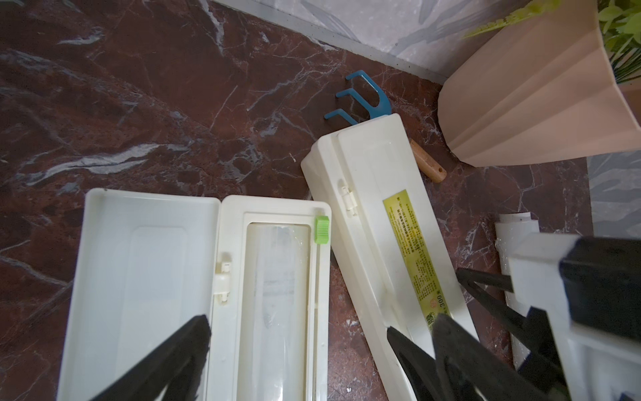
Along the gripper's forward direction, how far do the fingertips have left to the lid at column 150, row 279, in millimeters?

The lid at column 150, row 279 is 46 mm ahead.

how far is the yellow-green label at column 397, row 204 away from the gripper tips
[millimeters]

That's about 146 mm.

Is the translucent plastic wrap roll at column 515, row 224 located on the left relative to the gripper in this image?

no

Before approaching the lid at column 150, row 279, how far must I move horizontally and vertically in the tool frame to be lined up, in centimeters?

The gripper should go 11.0 cm left and 2.1 cm down.

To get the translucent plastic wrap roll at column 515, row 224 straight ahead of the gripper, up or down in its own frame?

Move down.

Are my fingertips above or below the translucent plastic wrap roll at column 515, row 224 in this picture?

The fingertips appear below the translucent plastic wrap roll at column 515, row 224 in the picture.

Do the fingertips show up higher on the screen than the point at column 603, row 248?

No.

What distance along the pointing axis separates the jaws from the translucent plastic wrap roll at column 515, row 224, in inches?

Around 9.3 in forward.

